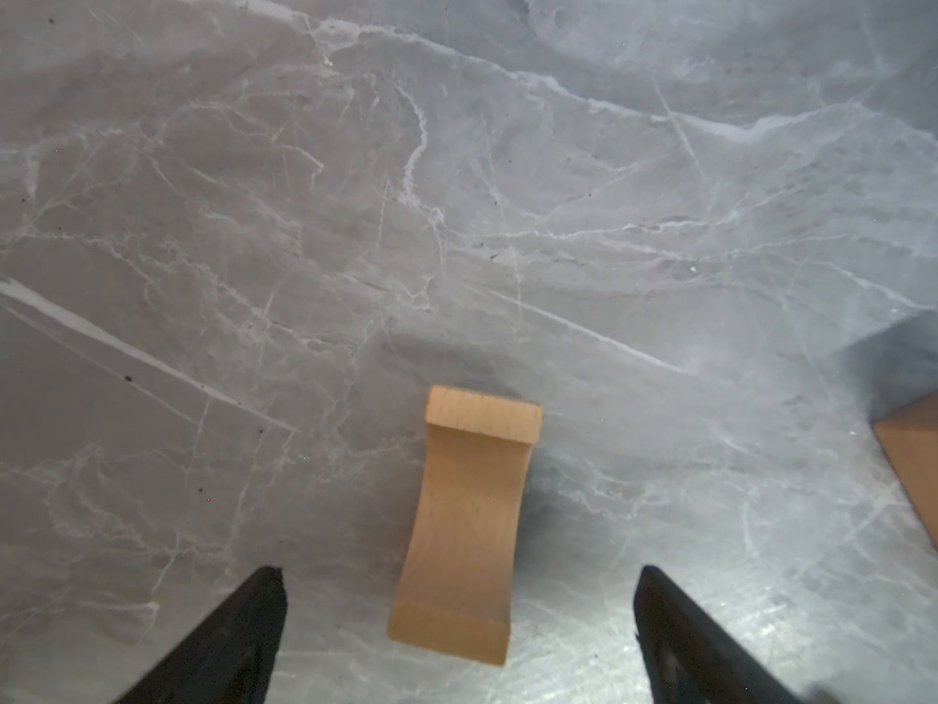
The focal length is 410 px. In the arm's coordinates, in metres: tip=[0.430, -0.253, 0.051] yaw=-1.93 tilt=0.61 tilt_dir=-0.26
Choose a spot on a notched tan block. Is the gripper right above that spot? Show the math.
Notched tan block: pixel (451, 603)
Going straight down, the gripper lands at: (457, 579)
Gap right in the image ≈ -0.001 m
Gap up in the image ≈ -0.005 m
Image right, in the arm's axes = (cos(yaw), sin(yaw)) = (cos(-1.93), sin(-1.93)) = (-0.352, -0.936)
Image up, in the arm's axes = (-sin(yaw), cos(yaw)) = (0.936, -0.352)
Move = gap right × image right + gap up × image up = -0.001 × (-0.352, -0.936) + (-0.005) × (0.936, -0.352) = (-0.004, 0.003) m
New position = tip + move = (0.430, -0.253) + (-0.004, 0.003) = (0.426, -0.250) m
Length of the move = √((-0.004)² + 0.003²) = 0.005 m
Lined up (within 0.02 m)? 0.005 < 0.02, so yes
